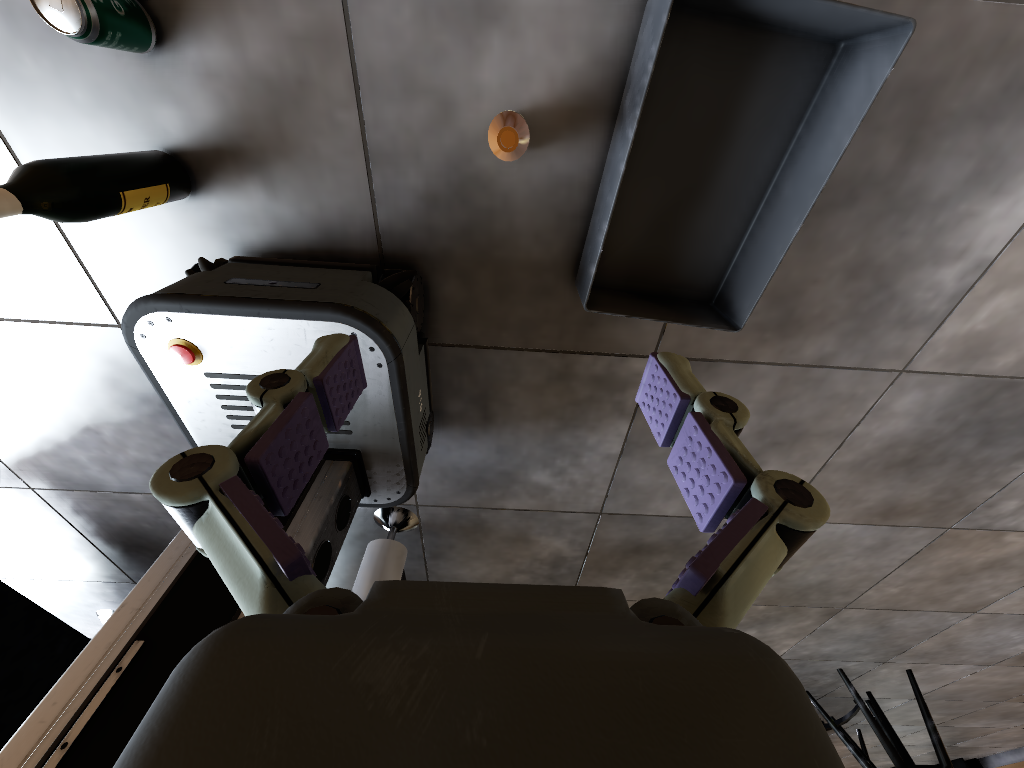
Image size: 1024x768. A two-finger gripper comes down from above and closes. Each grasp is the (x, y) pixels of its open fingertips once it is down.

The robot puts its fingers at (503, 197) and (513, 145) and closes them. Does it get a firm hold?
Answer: No

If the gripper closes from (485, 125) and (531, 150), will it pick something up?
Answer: Yes

